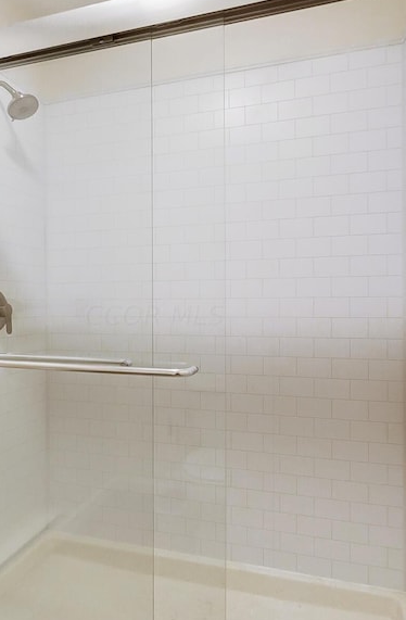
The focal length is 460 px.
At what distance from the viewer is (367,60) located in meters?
1.84

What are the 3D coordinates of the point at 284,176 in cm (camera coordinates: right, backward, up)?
(32, -191, 53)

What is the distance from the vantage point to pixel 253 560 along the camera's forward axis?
1.94 m

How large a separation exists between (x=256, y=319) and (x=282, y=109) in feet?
2.80

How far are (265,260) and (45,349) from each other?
1.02 m

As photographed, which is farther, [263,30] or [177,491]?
[263,30]

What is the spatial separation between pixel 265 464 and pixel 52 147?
1.46 meters

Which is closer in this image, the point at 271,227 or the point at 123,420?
the point at 123,420

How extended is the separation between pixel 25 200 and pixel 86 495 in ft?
2.80

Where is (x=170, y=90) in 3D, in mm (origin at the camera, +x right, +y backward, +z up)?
(-88, -1213, 573)

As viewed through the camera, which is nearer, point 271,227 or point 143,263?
point 143,263

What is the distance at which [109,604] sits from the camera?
1206 millimetres

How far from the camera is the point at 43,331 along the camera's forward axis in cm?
127

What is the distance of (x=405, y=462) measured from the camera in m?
1.81

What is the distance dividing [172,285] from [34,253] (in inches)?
16.4

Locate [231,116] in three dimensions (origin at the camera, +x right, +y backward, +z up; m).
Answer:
(0.11, -1.91, 0.78)

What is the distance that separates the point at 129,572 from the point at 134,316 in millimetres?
673

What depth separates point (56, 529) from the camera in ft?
4.13

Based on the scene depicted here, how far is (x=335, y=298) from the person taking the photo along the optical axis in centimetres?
189

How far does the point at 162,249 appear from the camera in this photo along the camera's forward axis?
1205 millimetres

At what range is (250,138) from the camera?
1.94 m
